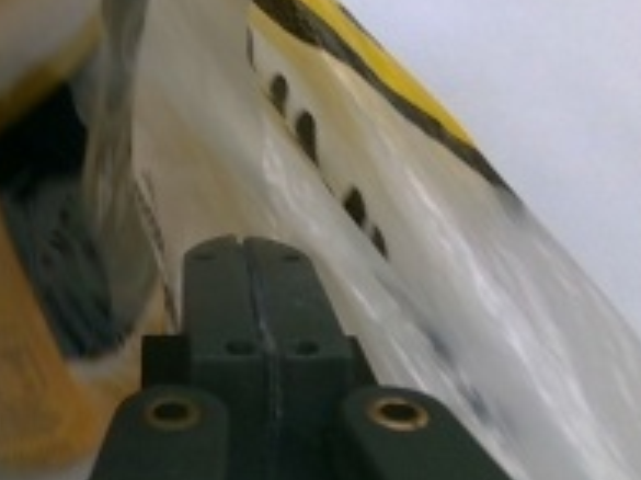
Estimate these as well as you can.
range delta point (468,182) minus point (169,366): 11.3 cm.
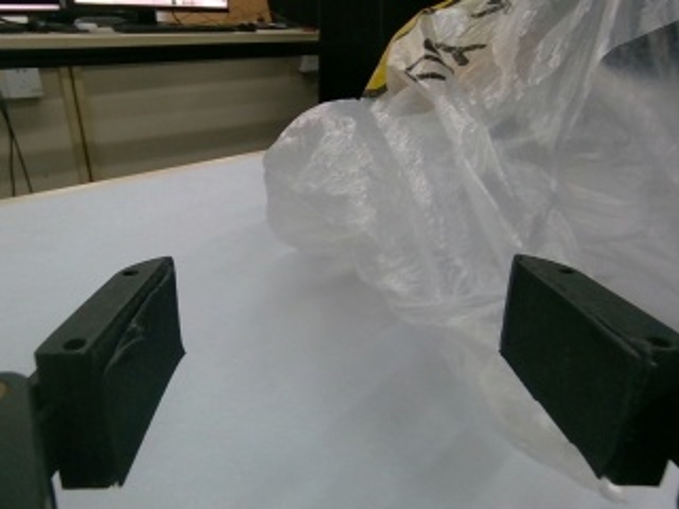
range delta point (24,174) minus point (62,238): 93.6 cm.
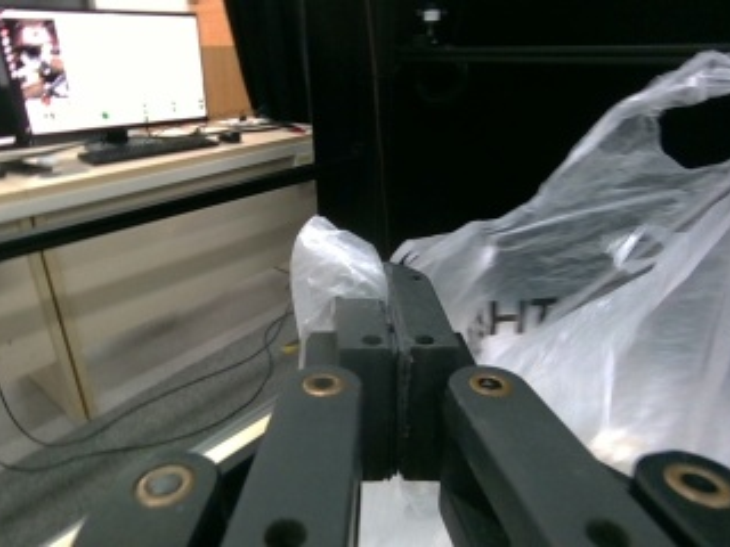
range delta point (284,352) minus point (122,199): 51.9 cm.
